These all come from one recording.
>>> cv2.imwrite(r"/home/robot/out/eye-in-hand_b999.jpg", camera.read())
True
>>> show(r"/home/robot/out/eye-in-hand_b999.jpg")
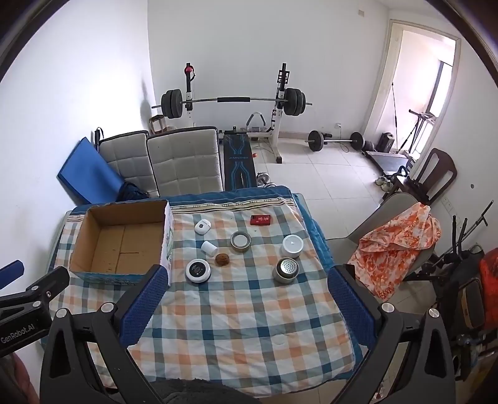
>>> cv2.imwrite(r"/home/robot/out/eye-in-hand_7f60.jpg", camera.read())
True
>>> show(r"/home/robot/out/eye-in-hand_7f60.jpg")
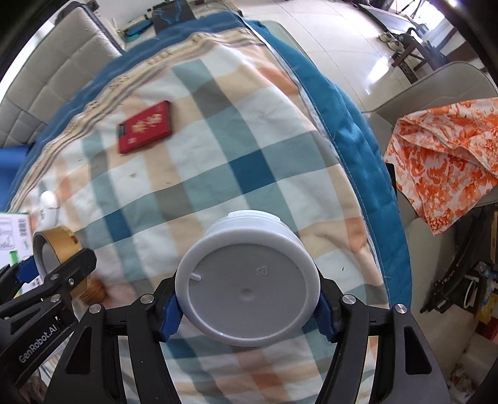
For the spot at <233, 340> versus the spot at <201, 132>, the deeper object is the spot at <201, 132>.
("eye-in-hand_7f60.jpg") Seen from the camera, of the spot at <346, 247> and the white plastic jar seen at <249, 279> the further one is the spot at <346, 247>.
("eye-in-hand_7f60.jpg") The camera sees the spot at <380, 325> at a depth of 6 cm.
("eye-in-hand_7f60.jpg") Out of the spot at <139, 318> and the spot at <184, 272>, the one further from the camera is the spot at <184, 272>.
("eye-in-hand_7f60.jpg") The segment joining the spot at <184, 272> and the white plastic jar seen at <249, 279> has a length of 3 cm.
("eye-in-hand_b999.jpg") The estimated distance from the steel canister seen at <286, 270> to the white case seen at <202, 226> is 32 cm.
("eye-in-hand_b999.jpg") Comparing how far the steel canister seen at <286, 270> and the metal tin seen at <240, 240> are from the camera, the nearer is the steel canister.
